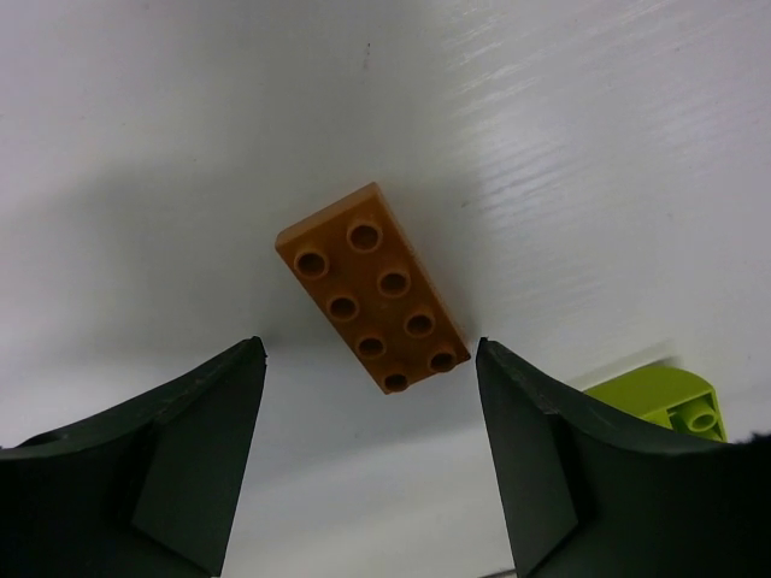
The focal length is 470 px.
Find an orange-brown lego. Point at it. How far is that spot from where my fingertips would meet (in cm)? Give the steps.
Where the fingertips would meet: pixel (368, 348), depth ≈ 14.9 cm
Orange-brown lego: pixel (349, 253), depth ≈ 12.6 cm
Forward = object depth − fingertip depth = 12.6 − 14.9 = -2.3 cm
Right of the fingertips ≈ -0.4 cm
Down from the fingertips ≈ -2.8 cm
Distance = √(forward² + right² + down²) = √((-2.3)² + (-0.4)² + (-2.8)²) = 3.6 cm
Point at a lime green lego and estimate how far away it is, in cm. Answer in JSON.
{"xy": [670, 397], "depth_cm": 15.4}
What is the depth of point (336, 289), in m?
0.13
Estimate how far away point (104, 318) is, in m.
0.14
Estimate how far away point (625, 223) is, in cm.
13.7
